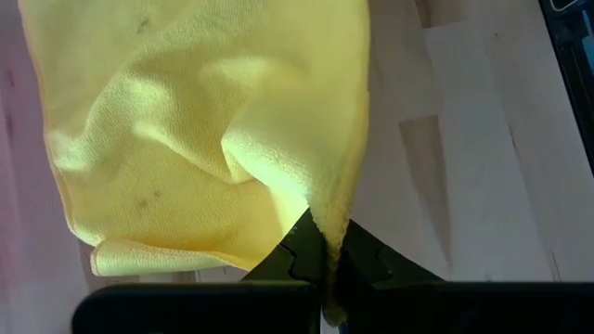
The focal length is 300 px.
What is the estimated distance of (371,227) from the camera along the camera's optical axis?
22.8 cm

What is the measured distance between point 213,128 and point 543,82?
0.825 ft

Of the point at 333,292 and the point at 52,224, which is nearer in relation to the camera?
the point at 333,292

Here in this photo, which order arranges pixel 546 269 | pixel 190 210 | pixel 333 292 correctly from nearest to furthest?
pixel 333 292, pixel 190 210, pixel 546 269

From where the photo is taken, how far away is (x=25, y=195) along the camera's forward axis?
0.239 m

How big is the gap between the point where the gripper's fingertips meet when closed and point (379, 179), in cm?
13.1

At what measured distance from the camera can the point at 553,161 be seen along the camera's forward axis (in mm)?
226

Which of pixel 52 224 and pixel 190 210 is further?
pixel 52 224

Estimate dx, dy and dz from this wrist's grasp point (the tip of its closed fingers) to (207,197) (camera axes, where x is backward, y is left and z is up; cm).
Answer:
(-8.4, 6.9, 0.1)

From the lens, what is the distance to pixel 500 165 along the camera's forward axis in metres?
0.227

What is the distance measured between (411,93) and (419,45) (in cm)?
3.9

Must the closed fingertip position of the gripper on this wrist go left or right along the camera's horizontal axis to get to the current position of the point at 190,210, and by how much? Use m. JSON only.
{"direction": "left", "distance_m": 0.080}

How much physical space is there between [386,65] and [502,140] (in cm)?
10.6

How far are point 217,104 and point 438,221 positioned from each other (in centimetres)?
18.1

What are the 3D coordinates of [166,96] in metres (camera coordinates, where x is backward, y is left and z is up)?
(-0.193, 0.086, 0.048)

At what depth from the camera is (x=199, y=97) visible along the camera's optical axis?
0.647 feet

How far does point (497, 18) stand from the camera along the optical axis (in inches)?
9.27

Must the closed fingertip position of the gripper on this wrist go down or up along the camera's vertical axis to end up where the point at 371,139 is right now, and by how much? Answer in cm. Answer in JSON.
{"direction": "up", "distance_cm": 4.2}

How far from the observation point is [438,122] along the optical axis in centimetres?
23.1

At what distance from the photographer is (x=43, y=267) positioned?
0.769 feet

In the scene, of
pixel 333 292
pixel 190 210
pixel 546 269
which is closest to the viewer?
pixel 333 292

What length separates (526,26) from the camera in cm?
23.4

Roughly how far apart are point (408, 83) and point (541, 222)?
145 millimetres

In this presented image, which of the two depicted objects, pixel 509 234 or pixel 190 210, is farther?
pixel 509 234

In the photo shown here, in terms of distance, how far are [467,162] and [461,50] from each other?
89mm

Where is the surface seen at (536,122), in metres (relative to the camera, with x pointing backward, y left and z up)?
(-0.229, -0.183, 0.037)

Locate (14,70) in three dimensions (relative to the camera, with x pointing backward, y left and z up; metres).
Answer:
(-0.247, 0.237, 0.083)
